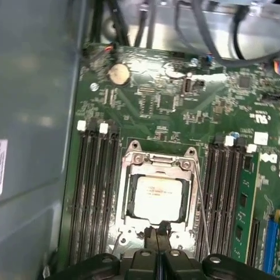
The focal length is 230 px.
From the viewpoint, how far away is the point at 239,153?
220 millimetres

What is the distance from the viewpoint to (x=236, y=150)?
21.7 centimetres

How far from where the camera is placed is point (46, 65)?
0.534 feet

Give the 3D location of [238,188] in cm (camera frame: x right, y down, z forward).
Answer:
(9.5, 4.6, 21.9)

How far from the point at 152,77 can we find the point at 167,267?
0.173 metres

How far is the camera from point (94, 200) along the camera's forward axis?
8.83 inches

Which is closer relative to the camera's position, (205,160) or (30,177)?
(30,177)

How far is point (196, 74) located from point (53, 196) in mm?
177

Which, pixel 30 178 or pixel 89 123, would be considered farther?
pixel 89 123

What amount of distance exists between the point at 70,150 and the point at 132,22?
0.148 meters

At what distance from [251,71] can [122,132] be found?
0.140m

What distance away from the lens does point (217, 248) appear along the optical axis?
8.73 inches

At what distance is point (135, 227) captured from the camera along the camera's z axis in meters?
0.221

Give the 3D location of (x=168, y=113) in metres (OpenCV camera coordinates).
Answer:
(0.028, -0.026, 0.228)

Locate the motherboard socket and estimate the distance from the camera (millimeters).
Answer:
(131,158), 224 millimeters

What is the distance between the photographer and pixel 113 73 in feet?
0.730

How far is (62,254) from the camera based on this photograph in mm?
226

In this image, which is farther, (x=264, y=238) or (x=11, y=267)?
(x=264, y=238)
